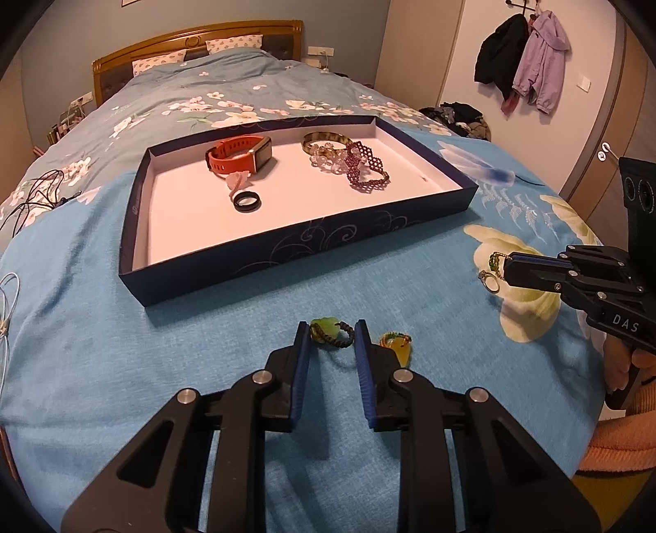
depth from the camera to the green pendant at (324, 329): 126 millimetres
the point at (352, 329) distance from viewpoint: 131 millimetres
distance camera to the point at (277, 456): 88 millimetres
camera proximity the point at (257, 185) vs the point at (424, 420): the point at (424, 420)
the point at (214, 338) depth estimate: 123 millimetres
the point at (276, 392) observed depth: 76 millimetres
